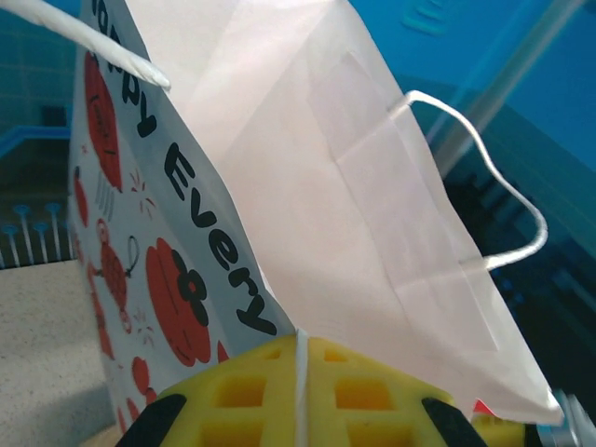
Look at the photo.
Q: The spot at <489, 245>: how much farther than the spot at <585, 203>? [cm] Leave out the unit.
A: 15.7
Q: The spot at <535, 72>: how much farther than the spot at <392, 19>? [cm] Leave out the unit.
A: 17.3
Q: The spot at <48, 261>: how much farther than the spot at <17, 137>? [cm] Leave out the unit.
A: 15.7
